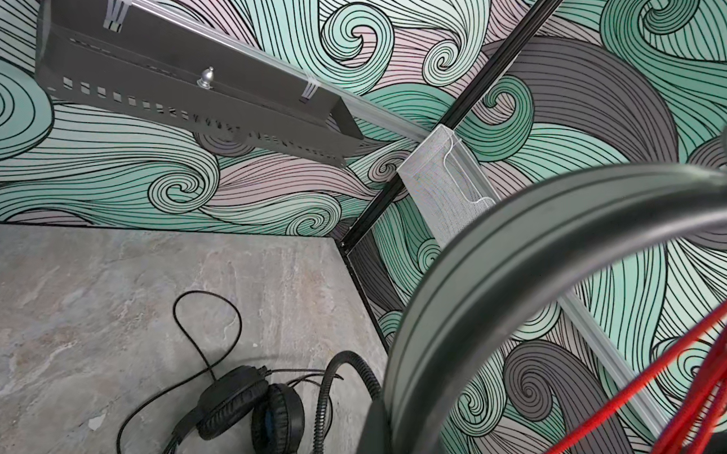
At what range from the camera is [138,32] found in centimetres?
48.3

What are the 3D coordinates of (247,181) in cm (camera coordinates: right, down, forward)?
(-23.9, -9.1, 81.2)

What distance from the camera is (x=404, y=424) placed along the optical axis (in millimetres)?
74

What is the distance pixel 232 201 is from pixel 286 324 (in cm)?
26.8

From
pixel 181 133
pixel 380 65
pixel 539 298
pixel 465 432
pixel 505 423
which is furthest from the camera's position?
pixel 465 432

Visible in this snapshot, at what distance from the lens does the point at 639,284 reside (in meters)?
0.627

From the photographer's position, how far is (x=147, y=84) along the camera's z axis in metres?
0.411

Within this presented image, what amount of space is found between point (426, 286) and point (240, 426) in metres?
0.654

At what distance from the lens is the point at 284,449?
22.68 inches

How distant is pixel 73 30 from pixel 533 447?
959 mm

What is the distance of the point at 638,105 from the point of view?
2.085ft

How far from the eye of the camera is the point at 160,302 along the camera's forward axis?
689 mm

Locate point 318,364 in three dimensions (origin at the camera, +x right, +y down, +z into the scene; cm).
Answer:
(-8.7, 25.6, 79.2)

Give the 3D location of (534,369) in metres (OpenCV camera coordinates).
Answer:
(0.347, 0.267, 0.754)

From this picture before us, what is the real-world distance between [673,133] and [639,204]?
0.741 meters

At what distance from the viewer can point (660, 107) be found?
24.08 inches

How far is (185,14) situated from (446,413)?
605 millimetres

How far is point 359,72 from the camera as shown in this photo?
710mm

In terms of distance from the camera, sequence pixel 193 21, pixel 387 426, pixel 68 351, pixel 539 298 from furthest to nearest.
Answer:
pixel 68 351, pixel 193 21, pixel 387 426, pixel 539 298

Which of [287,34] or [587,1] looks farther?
[587,1]

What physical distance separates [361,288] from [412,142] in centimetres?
39.6

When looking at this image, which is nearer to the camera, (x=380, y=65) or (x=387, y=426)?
(x=387, y=426)

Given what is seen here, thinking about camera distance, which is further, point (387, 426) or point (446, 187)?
point (446, 187)
